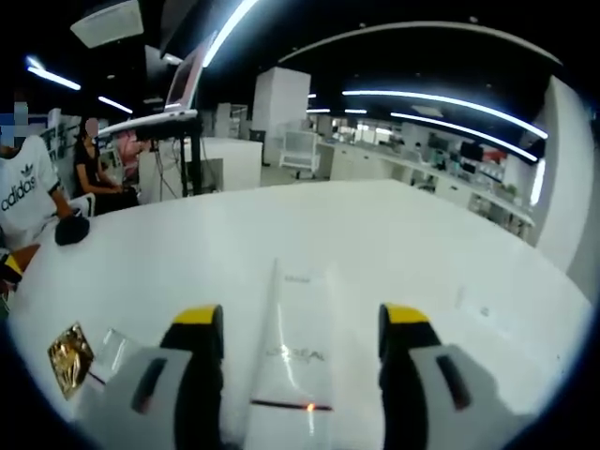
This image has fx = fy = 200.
(1) Which is the more distant of the spot at (235, 336) and the spot at (340, 263)? Answer in JSON.
Solution: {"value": "spot at (340, 263)"}
(2) Identify whichever of the spot at (399, 76) and the spot at (144, 201) lies farther from the camera. Answer in JSON.
Solution: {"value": "spot at (399, 76)"}
(3) Which is nearest the camera out of the spot at (262, 104) and the spot at (165, 313)? Answer in JSON.
Solution: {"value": "spot at (165, 313)"}
(4) Q: distance between the spot at (241, 106) and the spot at (144, 201), in m? Round it. Answer in JSON.
Solution: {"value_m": 4.4}
(5) Give me the range from the camera to the spot at (241, 106). Answer in m. Round it. Answer in JSON.
Solution: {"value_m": 4.6}
(6) Using depth, how far is the spot at (235, 336) from the spot at (399, 76), in m? Round it. Answer in JSON.
Solution: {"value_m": 4.7}
